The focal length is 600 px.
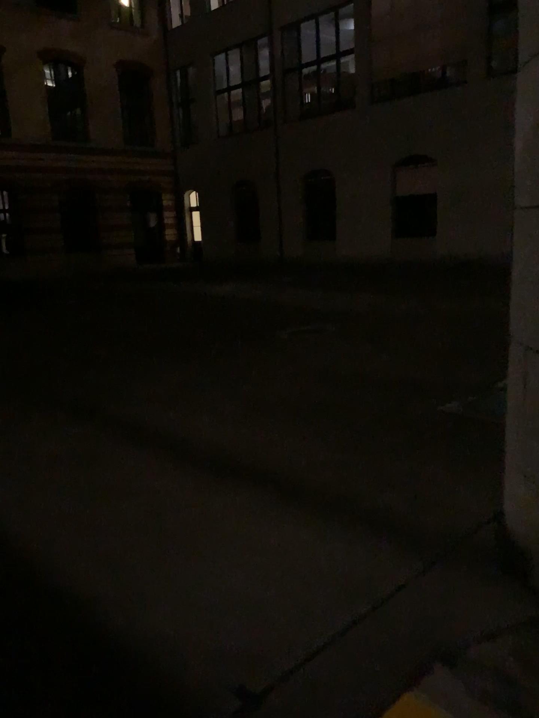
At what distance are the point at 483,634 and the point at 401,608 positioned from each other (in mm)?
296

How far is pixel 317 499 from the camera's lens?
322 cm

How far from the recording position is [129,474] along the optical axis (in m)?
3.77

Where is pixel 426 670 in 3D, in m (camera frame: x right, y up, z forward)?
(0.51, -1.03, 1.93)

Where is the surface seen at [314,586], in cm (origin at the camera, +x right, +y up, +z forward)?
(19, -95, 242)

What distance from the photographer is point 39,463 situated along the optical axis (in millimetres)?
4082

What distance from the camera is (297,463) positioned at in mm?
3760

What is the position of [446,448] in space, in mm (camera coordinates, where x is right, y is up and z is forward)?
(1116, -612, 3744)

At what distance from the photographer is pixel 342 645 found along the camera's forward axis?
2.07 metres

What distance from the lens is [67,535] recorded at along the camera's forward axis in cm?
303

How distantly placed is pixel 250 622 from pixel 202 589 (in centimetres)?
31

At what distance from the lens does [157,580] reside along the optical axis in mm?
2547

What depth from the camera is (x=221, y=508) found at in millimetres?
3201

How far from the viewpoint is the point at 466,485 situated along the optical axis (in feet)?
10.6
